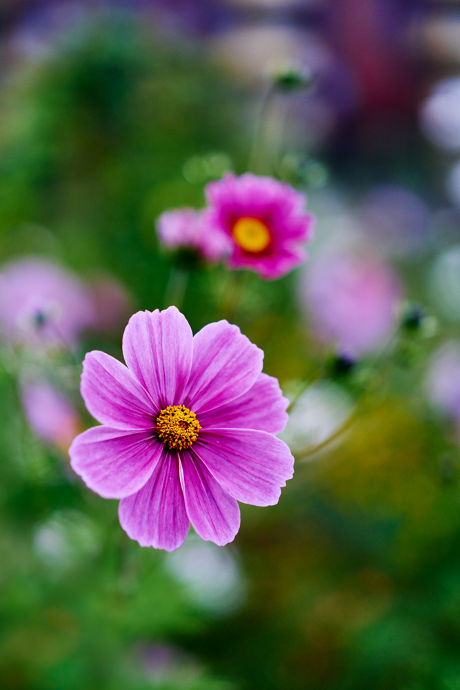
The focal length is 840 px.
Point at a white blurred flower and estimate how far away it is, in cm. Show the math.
Location: (208, 574)
Opposite edges: (178, 548), (241, 604)
Apparent span = √((241 - 178)² + (604 - 548)²) = 84 px
Real span ≈ 4.8 cm
Distance from the camera = focal length · real span / apparent span = 840 · 4.8 / 84 = 48.0 cm
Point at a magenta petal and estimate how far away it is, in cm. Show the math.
Location: (159, 353)
Opposite edges: (152, 312), (169, 404)
Apparent span = √((169 - 152)² + (404 - 312)²) = 94 px
Real span ≈ 2.9 cm
Distance from the camera = focal length · real span / apparent span = 840 · 2.9 / 94 = 25.9 cm
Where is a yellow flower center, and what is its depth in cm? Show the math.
Location: (177, 427)
Opposite edges: (167, 406), (186, 448)
Apparent span = √((186 - 167)² + (448 - 406)²) = 46 px
Real span ≈ 1.4 cm
Distance from the camera = focal length · real span / apparent span = 840 · 1.4 / 46 = 25.6 cm
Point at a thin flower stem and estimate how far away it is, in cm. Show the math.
Location: (259, 132)
Opposite edges: (252, 171), (270, 84)
Apparent span = √((270 - 252)² + (171 - 84)²) = 89 px
Real span ≈ 4.0 cm
Distance from the camera = focal length · real span / apparent span = 840 · 4.0 / 89 = 37.8 cm
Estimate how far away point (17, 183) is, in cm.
70.5
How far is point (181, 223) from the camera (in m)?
0.33
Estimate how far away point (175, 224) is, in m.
0.33
